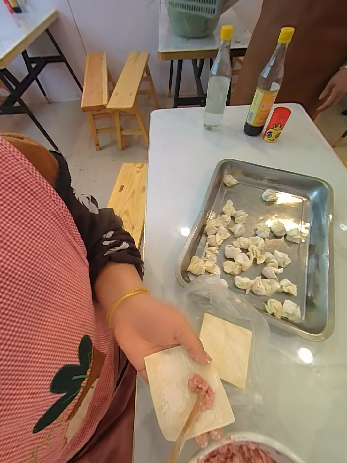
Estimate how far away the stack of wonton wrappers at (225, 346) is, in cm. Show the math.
Edges: (205, 313), (244, 388)
Real size ≈ 13.2 cm
Size in the image = √((244 - 205)² + (388 - 313)²) = 85 px
Focal length ≈ 180 px
Distance from the camera = focal length · real size / size in the image = 180 · 13.2 / 85 = 28.0 cm
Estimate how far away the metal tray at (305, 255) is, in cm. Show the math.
Edges: (178, 257), (334, 320)
Real size ≈ 39.4 cm
Size in the image = √((334 - 178)² + (320 - 257)²) = 168 px
Distance from the camera = focal length · real size / size in the image = 180 · 39.4 / 168 = 42.2 cm
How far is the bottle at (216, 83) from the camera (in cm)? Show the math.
Edges: (229, 24), (210, 130)
Real size ≈ 32.5 cm
Size in the image = √((229 - 210)² + (130 - 24)²) = 108 px
Distance from the camera = focal length · real size / size in the image = 180 · 32.5 / 108 = 54.2 cm
